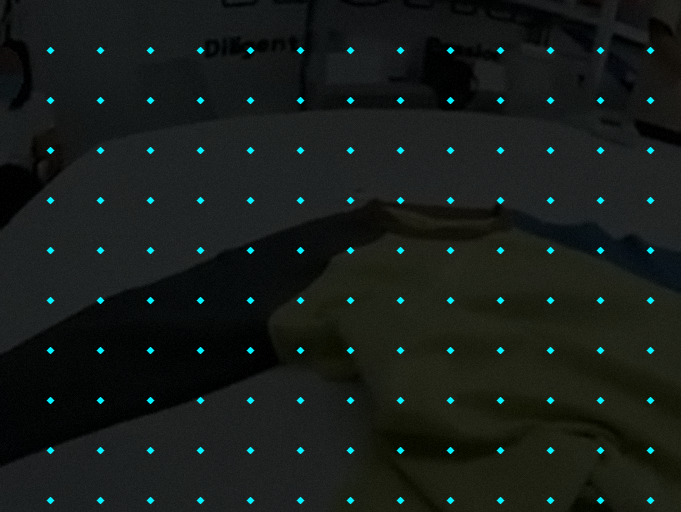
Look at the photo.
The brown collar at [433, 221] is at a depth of 15.6 inches.
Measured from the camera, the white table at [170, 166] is 24.9 inches away.
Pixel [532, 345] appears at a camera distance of 9.3 inches.
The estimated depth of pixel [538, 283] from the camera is 11.4 inches.
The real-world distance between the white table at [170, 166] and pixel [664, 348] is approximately 25.2 inches.
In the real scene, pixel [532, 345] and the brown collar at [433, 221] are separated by 7.2 inches, point to point.
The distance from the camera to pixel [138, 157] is 28.2 inches.
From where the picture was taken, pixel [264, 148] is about 26.7 inches away.
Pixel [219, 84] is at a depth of 94.0 inches.
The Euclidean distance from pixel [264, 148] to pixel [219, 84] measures 78.1 inches.
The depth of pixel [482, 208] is 16.6 inches.
